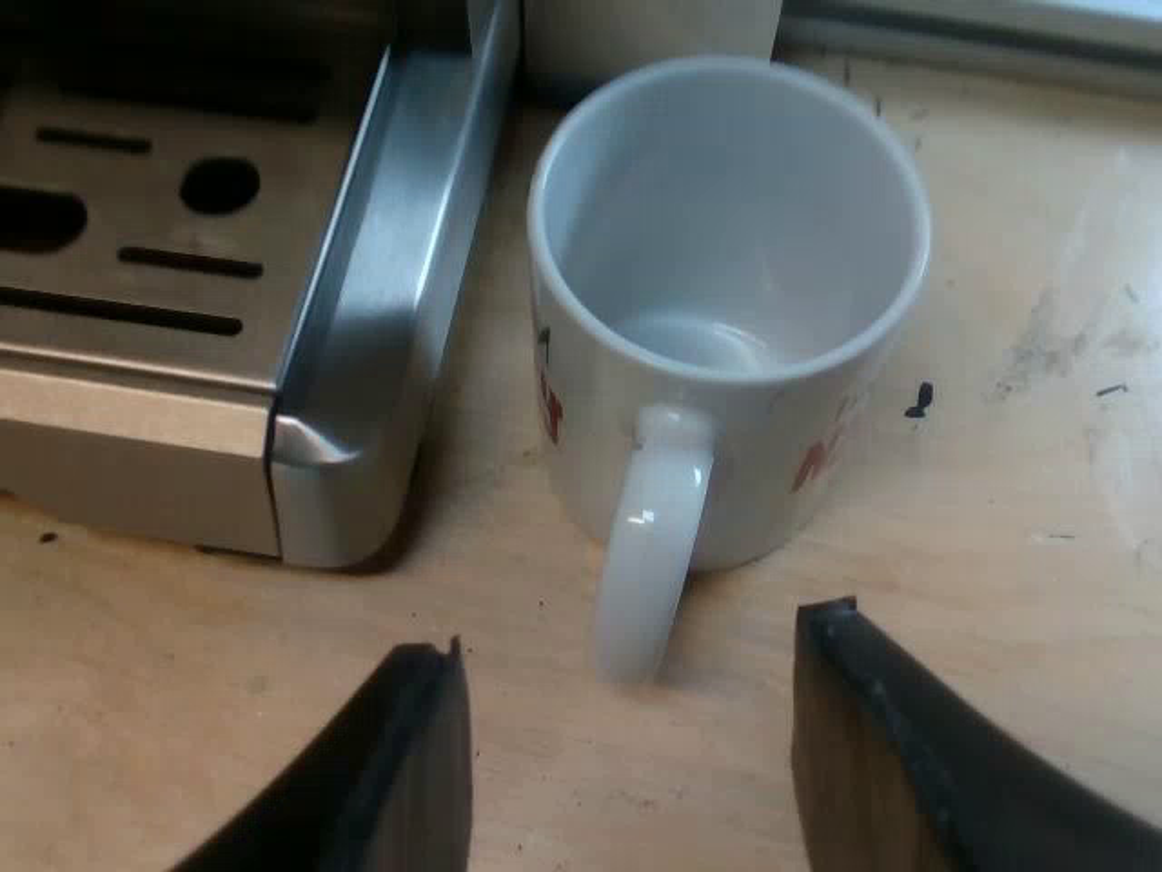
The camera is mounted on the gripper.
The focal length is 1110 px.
- The white mug: how wide? Measure in cm. Roughly is fine. Just the number.
= 8
- What is the longest dimension of the white mug? Measure in cm. Roughly is fine. Just the number.
= 12
